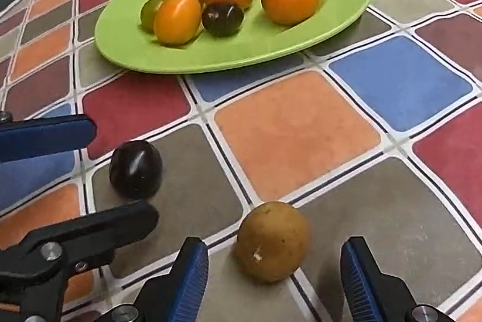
If someone at the camera is told to take the rightmost of the two, which do they pick, the tan round fruit located at (x=273, y=237) or the dark fruit located at (x=137, y=161)?
=> the tan round fruit
Someone faces the lens and wants the dark fruit located at (x=137, y=161). Starting from the tan round fruit located at (x=273, y=237), which way should they reach, their left or right?
=> right
